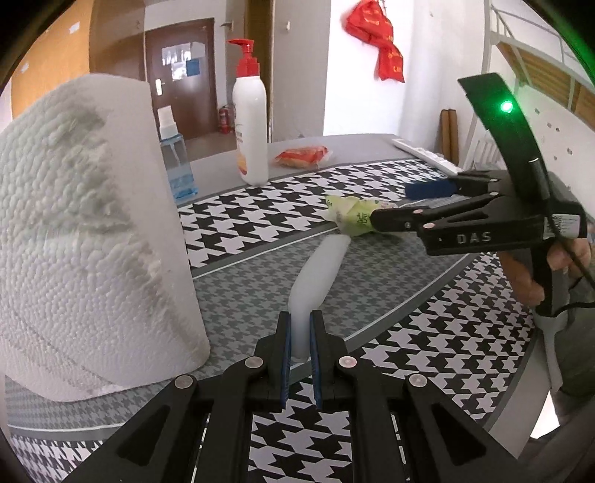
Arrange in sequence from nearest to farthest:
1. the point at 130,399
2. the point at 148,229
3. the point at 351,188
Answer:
1. the point at 148,229
2. the point at 130,399
3. the point at 351,188

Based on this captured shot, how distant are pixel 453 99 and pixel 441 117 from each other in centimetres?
31.5

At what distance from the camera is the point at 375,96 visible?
119.8cm

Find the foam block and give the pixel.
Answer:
[92, 237]

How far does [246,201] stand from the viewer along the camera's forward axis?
0.876 ft

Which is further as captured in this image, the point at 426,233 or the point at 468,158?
the point at 468,158

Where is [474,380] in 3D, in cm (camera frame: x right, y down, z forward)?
(13.5, 9.4, 11.8)

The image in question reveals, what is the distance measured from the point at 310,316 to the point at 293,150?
0.984ft

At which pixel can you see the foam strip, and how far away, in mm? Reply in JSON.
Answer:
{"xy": [320, 267], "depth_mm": 145}

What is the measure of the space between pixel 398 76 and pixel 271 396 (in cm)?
172.7

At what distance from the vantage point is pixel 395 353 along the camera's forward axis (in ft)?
0.463

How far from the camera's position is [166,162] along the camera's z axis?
0.759ft

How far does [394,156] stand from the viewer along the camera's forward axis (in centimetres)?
40.9

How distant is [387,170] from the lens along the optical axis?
35.3cm

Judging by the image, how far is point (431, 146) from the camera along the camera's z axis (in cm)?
179.9

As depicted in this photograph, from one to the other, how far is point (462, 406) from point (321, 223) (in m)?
0.217

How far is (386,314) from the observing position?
6.46 inches

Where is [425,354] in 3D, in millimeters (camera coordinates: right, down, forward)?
(93, 71, 139)

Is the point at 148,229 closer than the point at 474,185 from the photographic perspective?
Yes
